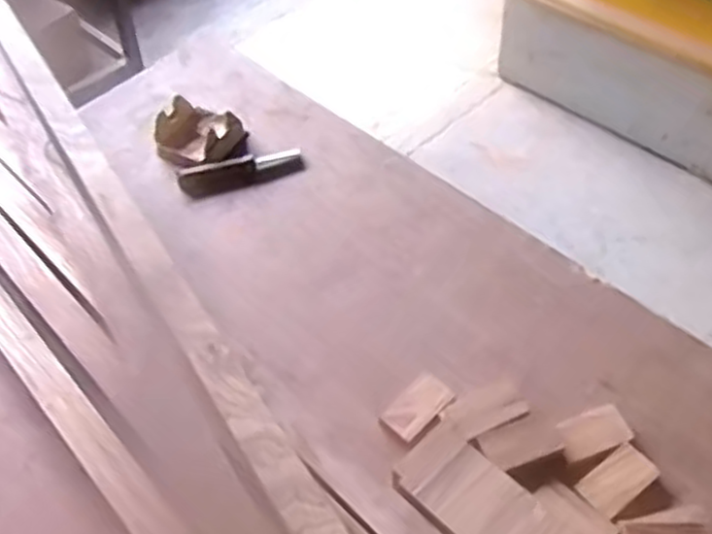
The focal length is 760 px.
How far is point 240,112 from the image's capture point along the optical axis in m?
1.195

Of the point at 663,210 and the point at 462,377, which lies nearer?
the point at 462,377

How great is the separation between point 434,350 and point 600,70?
1.478 meters

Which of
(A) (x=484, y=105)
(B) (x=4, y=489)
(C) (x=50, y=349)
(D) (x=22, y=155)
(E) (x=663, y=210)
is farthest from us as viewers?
(A) (x=484, y=105)

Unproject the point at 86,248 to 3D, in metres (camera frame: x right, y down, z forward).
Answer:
(-0.345, -0.025, 0.970)

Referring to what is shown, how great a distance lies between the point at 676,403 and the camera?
850mm

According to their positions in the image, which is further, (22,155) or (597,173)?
(597,173)

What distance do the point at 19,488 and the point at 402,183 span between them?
0.616 m

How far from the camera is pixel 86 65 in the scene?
245.1 centimetres

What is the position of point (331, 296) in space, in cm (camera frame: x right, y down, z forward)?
(-3.2, 3.7, 97.8)

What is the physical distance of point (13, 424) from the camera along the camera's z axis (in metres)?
0.867

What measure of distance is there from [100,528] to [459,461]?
0.376 meters

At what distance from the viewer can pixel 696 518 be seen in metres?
0.727

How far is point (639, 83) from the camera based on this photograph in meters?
2.052

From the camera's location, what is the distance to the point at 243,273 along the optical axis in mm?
1007

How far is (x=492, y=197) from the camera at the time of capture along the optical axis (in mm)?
2122

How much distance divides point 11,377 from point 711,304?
5.156 feet

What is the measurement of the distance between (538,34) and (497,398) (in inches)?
62.38

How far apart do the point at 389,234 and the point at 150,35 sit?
179.3cm

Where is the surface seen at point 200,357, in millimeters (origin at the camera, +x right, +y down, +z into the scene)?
(-167, 97, 820)

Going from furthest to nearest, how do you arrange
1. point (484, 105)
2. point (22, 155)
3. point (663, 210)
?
point (484, 105), point (663, 210), point (22, 155)

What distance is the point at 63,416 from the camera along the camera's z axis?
83.1 centimetres
